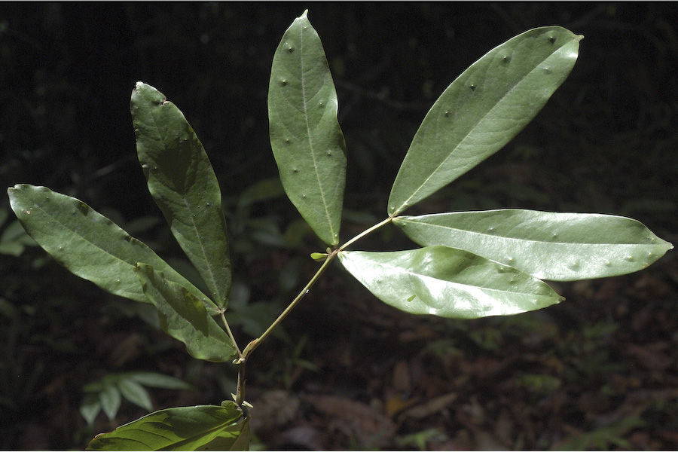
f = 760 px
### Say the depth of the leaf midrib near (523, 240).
27.2 cm

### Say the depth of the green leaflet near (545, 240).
26.7 cm

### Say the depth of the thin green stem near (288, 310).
27.9 cm

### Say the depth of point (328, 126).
28.9 cm

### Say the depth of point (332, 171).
29.1 cm

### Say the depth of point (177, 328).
25.2 cm

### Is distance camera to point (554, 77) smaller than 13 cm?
No

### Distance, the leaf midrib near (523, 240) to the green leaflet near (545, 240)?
0.8 cm

